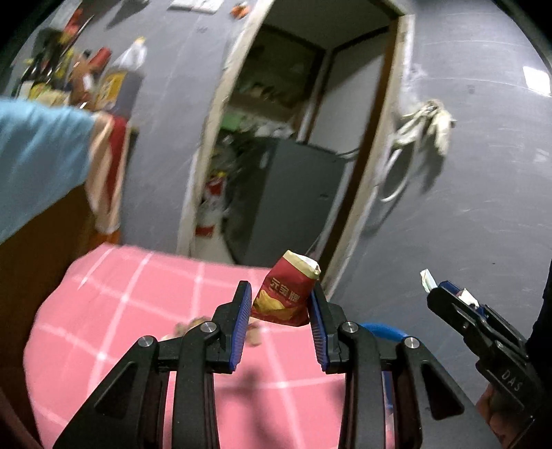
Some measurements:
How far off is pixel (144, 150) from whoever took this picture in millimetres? 527
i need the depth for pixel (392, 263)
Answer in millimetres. 859
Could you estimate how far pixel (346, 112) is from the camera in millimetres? 1322
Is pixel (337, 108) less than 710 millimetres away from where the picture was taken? No.
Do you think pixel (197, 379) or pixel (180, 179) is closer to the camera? pixel (197, 379)
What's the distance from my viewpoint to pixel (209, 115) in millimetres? 569
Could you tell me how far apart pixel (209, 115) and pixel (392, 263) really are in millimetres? 942
